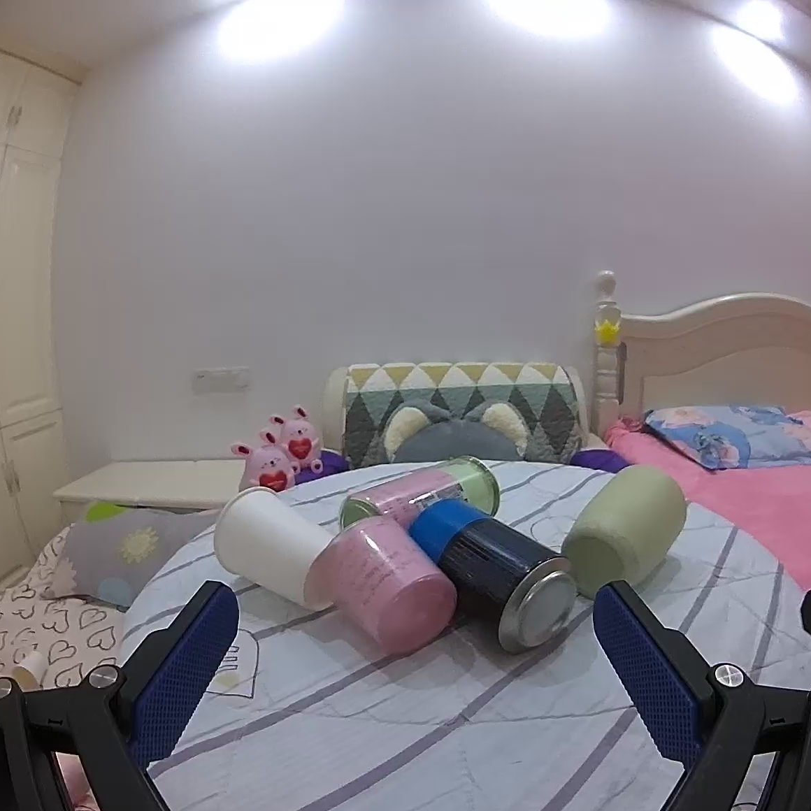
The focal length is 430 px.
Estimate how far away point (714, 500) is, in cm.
74.8
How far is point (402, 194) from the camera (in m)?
1.175
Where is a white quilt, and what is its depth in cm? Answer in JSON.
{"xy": [458, 771], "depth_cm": 15.4}
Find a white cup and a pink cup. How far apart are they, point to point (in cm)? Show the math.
White cup: at (261, 541), depth ≈ 27.0 cm
Pink cup: at (377, 575), depth ≈ 22.9 cm
Difference across the image ≈ 8.2 cm
Depth difference = 27.0 − 22.9 = 4.1 cm
Distance = √(difference across the image² + depth difference²) = √(8.2² + 4.1²) = 9.2 cm
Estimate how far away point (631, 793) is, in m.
0.126
